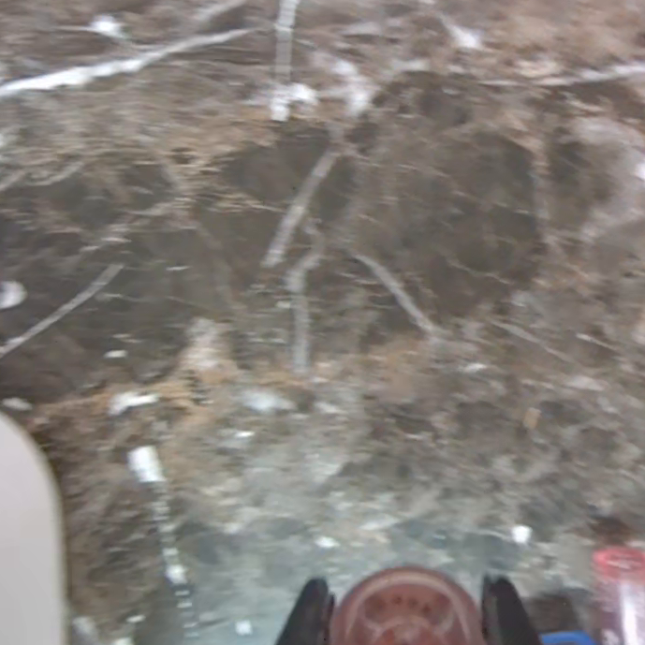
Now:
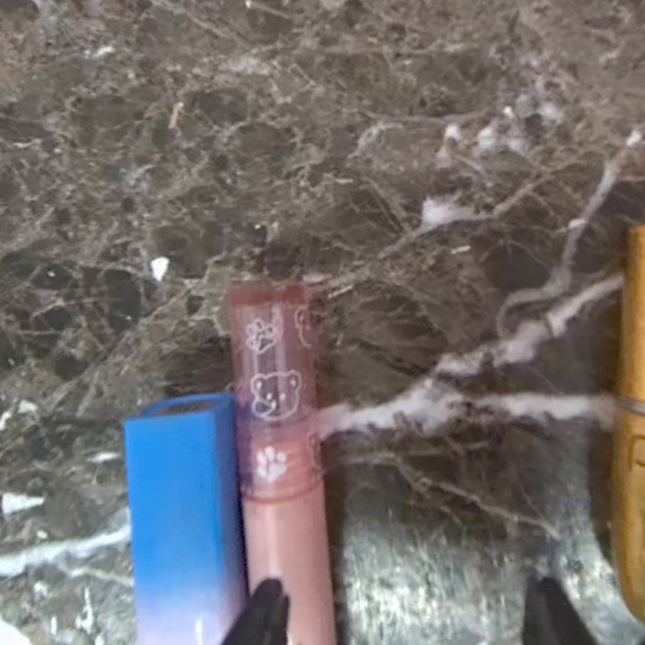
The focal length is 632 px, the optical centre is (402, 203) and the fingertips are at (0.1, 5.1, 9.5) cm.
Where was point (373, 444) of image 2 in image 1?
out of view
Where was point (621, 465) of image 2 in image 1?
out of view
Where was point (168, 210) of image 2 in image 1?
[528, 490]
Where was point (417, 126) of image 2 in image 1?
out of view
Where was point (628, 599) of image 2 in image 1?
out of view
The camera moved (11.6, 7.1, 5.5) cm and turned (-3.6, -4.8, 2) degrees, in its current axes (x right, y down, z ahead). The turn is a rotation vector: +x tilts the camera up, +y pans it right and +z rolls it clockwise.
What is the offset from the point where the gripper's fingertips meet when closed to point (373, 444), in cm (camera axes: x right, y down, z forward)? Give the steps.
In image 1: out of view, so can't triangulate
Depth: about 14.4 cm
Right of the camera: about -0.7 cm
Down from the camera: about 5.1 cm
From the fingertips = (right, down, depth) - fingertips = (-0.7, 5.1, 14.4) - (0.1, 5.1, 9.5) = (-0.8, 0.0, 4.9) cm
Is that point where the fingertips would close? no
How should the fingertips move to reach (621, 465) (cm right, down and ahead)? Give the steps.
In image 1: out of view, so can't triangulate
Depth: about 12.9 cm
Right of the camera: about 4.5 cm
Down from the camera: about 5.0 cm
From the fingertips = (right, down, depth) - fingertips = (4.5, 5.0, 12.9) - (0.1, 5.1, 9.5) = (4.4, -0.1, 3.4) cm
Is that point where the fingertips would close? no
